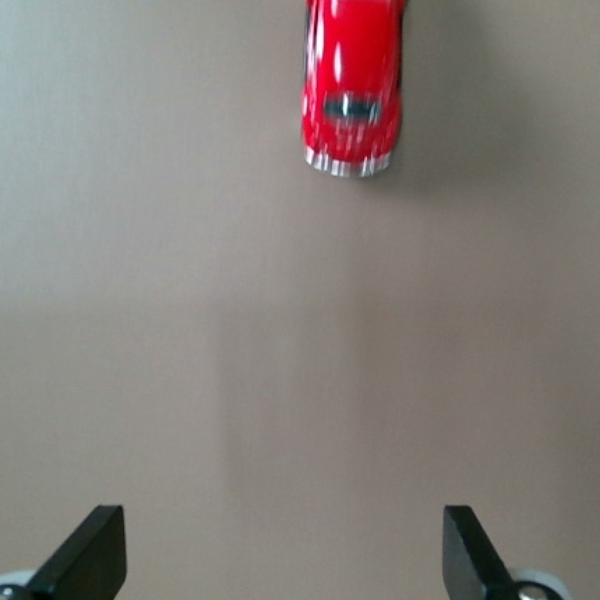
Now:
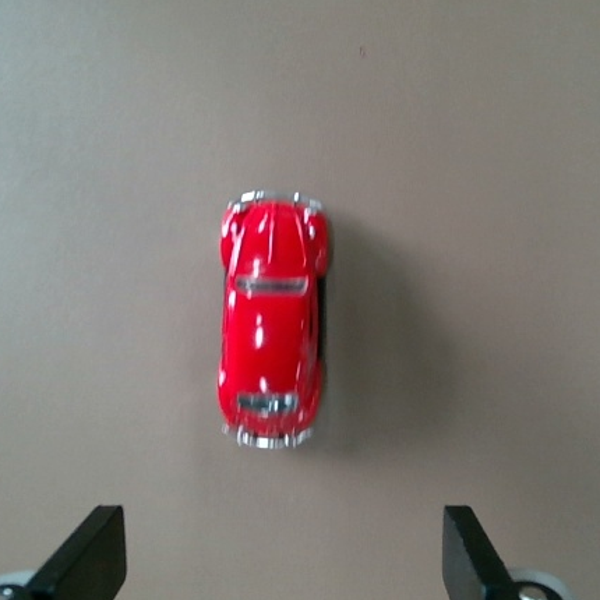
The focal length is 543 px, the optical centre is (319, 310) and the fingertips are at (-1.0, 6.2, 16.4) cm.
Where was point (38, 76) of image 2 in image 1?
out of view
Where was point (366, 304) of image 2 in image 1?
[441, 45]
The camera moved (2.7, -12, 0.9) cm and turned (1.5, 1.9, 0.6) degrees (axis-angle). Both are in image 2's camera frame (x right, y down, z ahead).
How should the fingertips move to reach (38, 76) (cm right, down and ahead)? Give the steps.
Same point in image 1: out of view, so can't triangulate
Estimated depth ≈ 24.4 cm
Right of the camera ≈ -12.8 cm
Down from the camera ≈ -10.7 cm
Offset = (right, down, depth) − fingertips = (-12.8, -10.7, 24.4) − (-1.0, 6.2, 16.4) = (-11.8, -16.9, 8.0) cm
Would closing now pinch that exact spot? no
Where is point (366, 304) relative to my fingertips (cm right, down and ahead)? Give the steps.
Same point in image 1: (441, 45)
Lens distortion: small
Without the rotation = (441, 45) rotated by (-1.5, -1.9, -0.6) degrees = (418, 63)
Shift in y = 63 − 304 = -241 px
Pixels from centre = 63 − 310 = -247 px
Depth = (focal length × move down − pixels from centre × move ahead) ÷ shift = (543 × (-12) − (-247) × 0.9) ÷ (-241) = (-6516 − (-222.3)) ÷ (-241) = -6293.7 ÷ (-241) = 26.1 cm
Right of the camera = (x − centre x) × depth ÷ focal length = (366 − 319) × 26.1 ÷ 543 = 2.3 cm
Down from the camera = (y − centre y) × depth ÷ focal length = (304 − 310) × 26.1 ÷ 543 = -0.3 cm
Offset = (right, down, depth) − fingertips = (2.3, -0.3, 26.1) − (-1.0, 6.2, 16.4) = (3.3, -6.5, 9.7) cm
Would closing now pinch that exact spot? no
